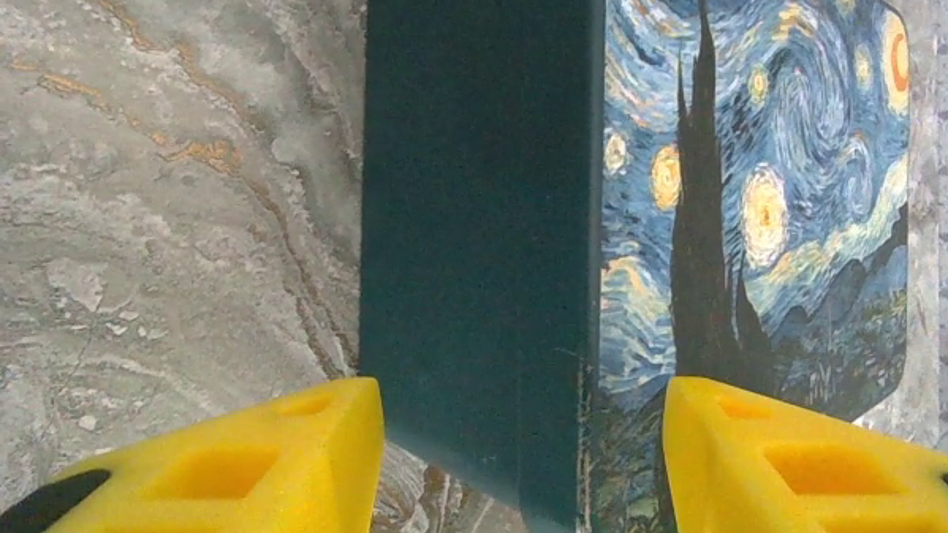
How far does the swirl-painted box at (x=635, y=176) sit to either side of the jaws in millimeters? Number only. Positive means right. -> +20
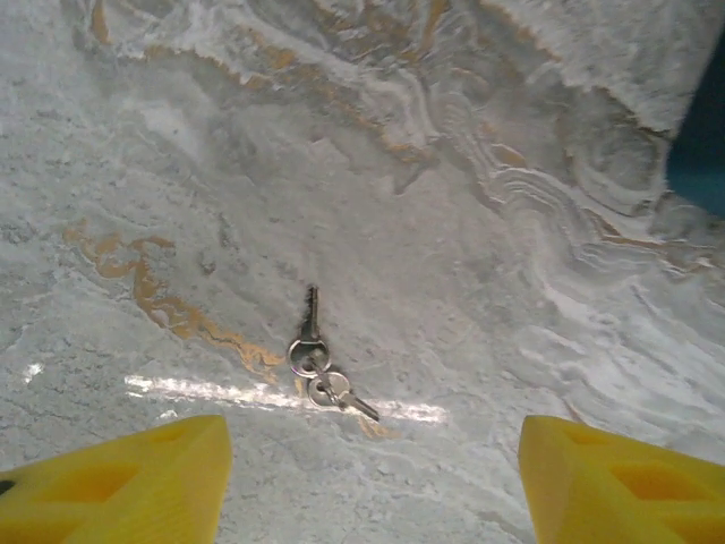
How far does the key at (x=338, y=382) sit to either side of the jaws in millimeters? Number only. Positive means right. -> -10
